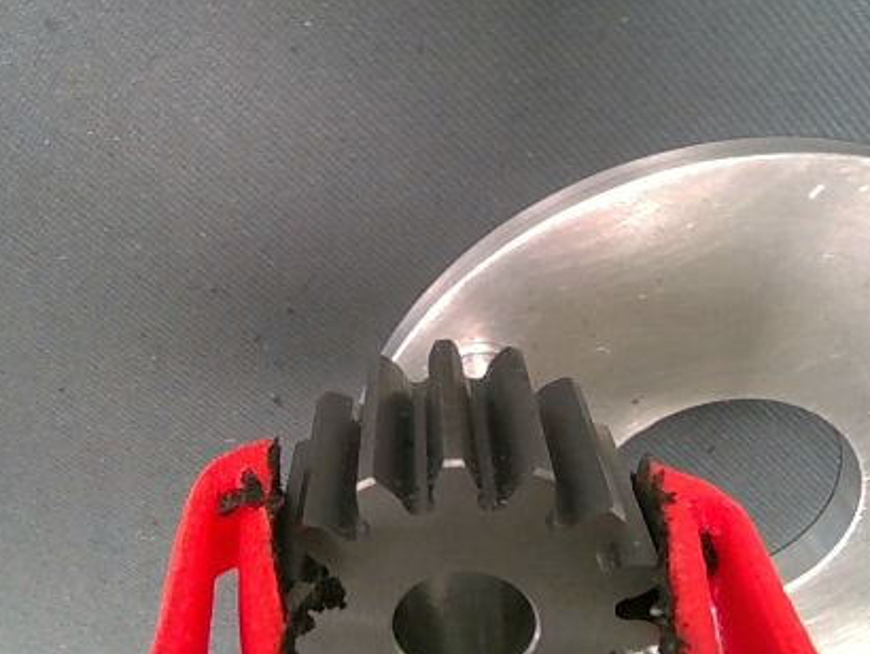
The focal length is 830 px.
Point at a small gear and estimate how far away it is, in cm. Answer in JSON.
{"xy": [470, 512], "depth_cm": 7.7}
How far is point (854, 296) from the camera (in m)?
0.134
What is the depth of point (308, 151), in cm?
13.1
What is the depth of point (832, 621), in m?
0.166
